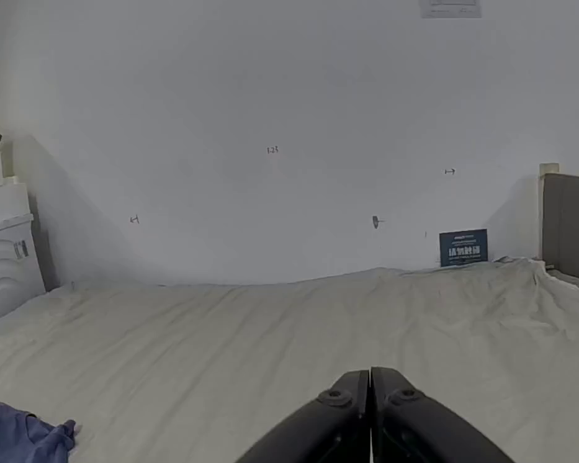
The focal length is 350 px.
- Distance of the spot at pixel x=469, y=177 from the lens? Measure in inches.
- About 42.5 inches.
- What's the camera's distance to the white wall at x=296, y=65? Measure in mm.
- About 1140 millimetres.
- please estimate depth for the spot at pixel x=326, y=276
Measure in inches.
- About 49.9 inches.
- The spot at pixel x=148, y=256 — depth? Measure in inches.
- About 56.3 inches.
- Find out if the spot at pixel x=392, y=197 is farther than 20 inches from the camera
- Yes.
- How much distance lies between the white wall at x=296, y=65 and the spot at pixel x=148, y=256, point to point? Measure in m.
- About 0.951 metres.
